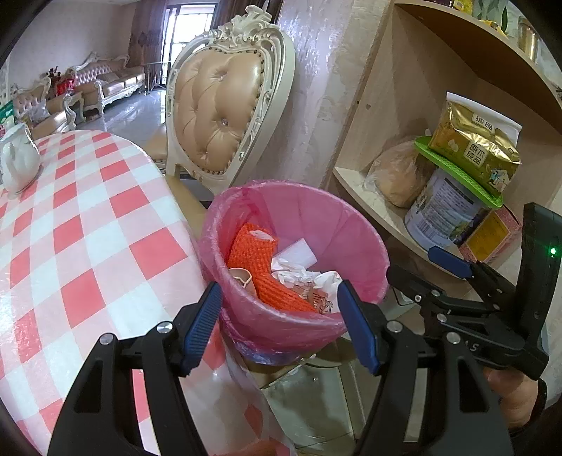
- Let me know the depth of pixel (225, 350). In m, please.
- Its depth is about 0.176 m.
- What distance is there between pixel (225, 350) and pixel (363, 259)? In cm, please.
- Somewhere around 24.2 cm.
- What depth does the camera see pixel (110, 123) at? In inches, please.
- Roughly 87.6 in.
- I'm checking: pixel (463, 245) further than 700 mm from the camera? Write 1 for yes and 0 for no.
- 0
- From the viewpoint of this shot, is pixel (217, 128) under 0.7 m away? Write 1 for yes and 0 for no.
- 1
